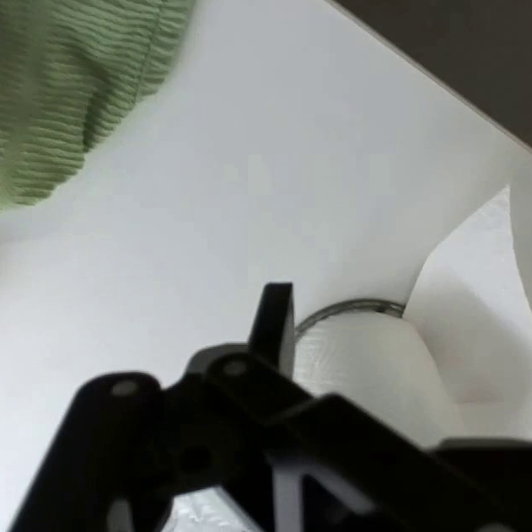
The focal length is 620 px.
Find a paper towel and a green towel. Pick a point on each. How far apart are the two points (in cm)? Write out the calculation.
Paper towel: pixel (362, 360), depth ≈ 38.1 cm
Green towel: pixel (44, 6), depth ≈ 31.0 cm
Offset in the image plane ≈ 25.1 cm
Depth offset = 38.1 - 31.0 = 7.1 cm
Straight-line distance = √(offset in the image plane² + depth offset²) = √(25.1² + 7.1²) = 26.1 cm
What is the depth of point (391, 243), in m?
0.408
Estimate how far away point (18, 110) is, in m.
0.321
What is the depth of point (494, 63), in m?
1.168
